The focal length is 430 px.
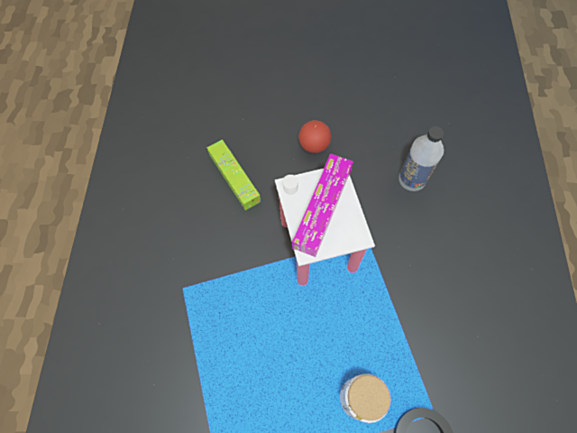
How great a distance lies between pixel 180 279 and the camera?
0.960m

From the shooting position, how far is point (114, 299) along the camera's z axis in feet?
3.097

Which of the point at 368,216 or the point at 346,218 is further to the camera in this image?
the point at 368,216

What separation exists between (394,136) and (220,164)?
0.448 meters

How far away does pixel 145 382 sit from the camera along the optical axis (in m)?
0.875

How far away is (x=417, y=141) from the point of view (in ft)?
3.005

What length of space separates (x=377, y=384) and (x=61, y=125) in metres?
1.961

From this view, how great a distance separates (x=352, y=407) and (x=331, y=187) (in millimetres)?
384

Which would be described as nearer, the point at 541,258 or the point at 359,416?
the point at 359,416

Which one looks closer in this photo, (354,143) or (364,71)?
(354,143)

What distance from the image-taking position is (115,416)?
851mm

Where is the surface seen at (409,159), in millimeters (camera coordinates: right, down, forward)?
(269, -127, 951)

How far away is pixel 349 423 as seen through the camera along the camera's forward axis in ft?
2.741

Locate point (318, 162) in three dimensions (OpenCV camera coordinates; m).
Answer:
(0.076, -0.134, 1.072)

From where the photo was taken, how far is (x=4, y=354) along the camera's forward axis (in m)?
1.649

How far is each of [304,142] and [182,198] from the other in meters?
0.325

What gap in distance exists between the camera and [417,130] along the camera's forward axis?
1105mm
